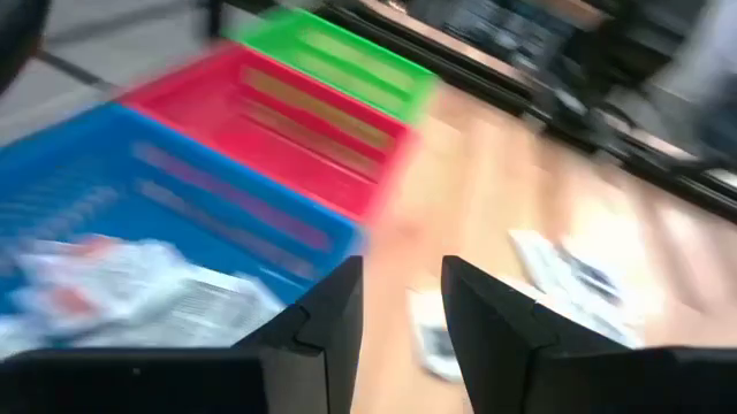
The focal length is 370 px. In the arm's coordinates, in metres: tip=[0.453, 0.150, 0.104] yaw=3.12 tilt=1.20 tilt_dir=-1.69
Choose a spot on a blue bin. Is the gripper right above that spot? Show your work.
Blue bin: at (106, 176)
Going straight down, the gripper lands at: (335, 412)
Error right in the picture ≈ -0.142 m
Error up in the picture ≈ 0.094 m
Picture right, in the arm's axes = (cos(yaw), sin(yaw)) = (cos(3.12), sin(3.12)) = (-1.000, 0.022)
Picture up, in the arm's axes = (-sin(yaw), cos(yaw)) = (-0.022, -1.000)
Move = error right * picture right + error up * picture up = -0.142 * (-1.000, 0.022) + 0.094 * (-0.022, -1.000) = (0.140, -0.097) m
Goal = tip + move = (0.453, 0.150) + (0.140, -0.097) = (0.593, 0.053) m
Length of the move = sqrt(0.140^2 + (-0.097)^2) = 0.170 m
Lined up (within 0.02 m)? 0.170 >= 0.02, so no
